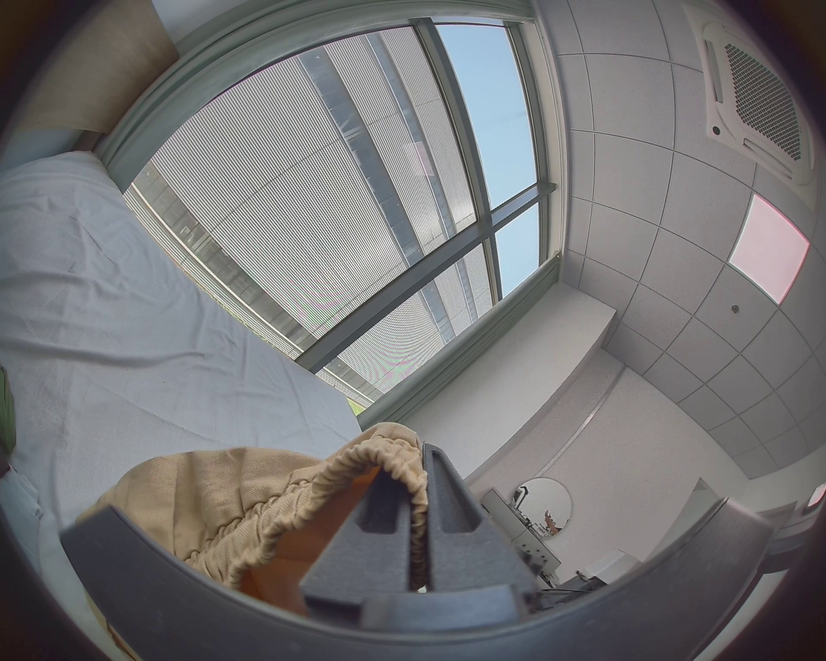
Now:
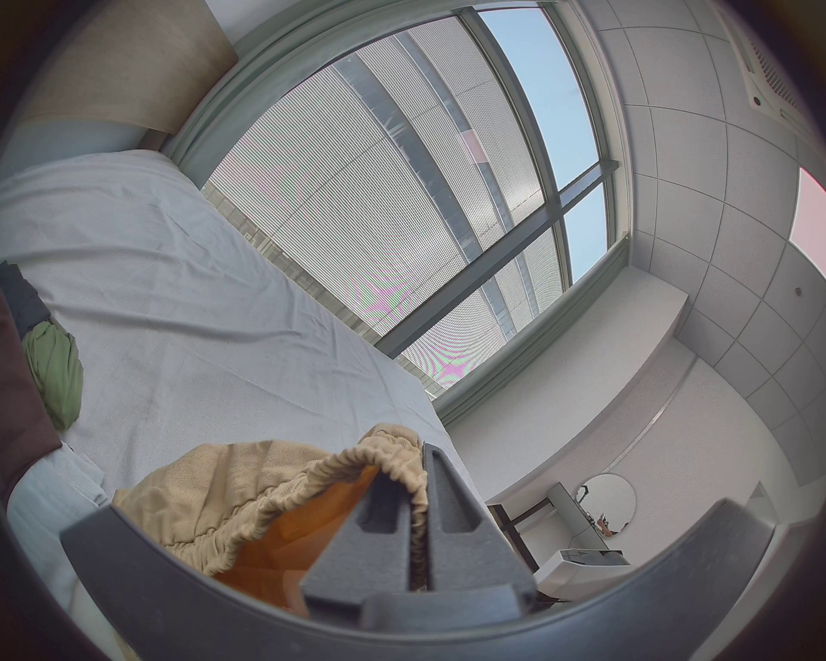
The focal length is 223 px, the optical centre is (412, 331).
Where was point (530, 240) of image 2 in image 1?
[462, 253]
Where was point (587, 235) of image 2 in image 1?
[518, 252]
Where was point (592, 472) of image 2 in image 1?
[525, 477]
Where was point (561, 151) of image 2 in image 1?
[497, 172]
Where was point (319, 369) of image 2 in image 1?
[222, 391]
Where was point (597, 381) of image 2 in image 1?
[524, 391]
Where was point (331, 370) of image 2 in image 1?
[234, 392]
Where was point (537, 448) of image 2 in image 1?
[467, 457]
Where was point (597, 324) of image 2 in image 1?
[525, 337]
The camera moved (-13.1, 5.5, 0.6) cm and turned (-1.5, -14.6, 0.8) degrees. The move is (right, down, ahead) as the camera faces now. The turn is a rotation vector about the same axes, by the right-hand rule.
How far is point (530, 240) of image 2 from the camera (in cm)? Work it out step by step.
Match in image 1: (462, 253)
Lens distortion: too large to triangulate
Depth ≈ 134.9 cm
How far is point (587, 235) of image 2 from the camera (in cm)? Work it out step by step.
Match in image 1: (518, 252)
Lens distortion: too large to triangulate
Depth ≈ 163.3 cm
